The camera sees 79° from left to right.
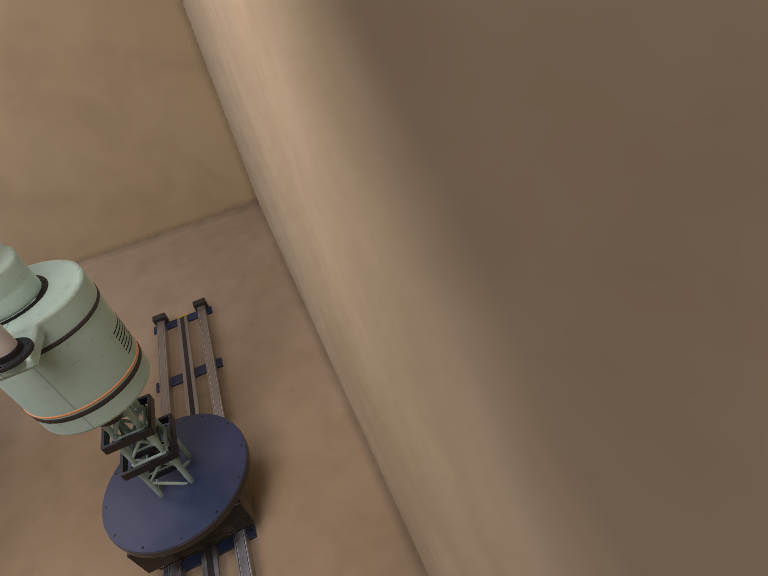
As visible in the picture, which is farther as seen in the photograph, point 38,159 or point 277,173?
point 38,159

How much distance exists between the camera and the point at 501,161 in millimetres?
180

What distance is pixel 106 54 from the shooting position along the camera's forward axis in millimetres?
2728

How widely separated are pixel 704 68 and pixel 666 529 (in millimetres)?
156

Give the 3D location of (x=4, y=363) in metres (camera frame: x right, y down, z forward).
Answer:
(-0.726, 0.144, 0.896)

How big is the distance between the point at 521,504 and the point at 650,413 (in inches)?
7.69

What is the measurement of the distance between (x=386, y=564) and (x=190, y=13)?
2515mm

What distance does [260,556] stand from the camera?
160.4cm

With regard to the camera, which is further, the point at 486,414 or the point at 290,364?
the point at 290,364

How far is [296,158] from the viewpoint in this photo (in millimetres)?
708

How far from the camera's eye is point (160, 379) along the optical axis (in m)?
2.26

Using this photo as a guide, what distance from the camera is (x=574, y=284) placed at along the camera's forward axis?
16.6 centimetres

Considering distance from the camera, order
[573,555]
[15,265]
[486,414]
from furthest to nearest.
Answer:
[15,265]
[486,414]
[573,555]

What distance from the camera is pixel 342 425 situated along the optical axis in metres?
1.95

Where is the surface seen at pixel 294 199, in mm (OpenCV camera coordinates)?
(-185, -183, 967)

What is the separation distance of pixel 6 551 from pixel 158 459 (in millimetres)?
949

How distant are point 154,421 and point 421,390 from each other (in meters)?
1.19

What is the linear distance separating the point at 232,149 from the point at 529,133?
3461 millimetres

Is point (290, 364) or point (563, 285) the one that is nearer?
point (563, 285)

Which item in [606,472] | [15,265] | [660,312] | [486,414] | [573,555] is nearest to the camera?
[660,312]

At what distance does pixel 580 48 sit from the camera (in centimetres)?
12.4

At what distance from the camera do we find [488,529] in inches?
17.31

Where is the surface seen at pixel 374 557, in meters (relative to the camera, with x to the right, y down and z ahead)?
(-0.031, 0.888, 1.543)
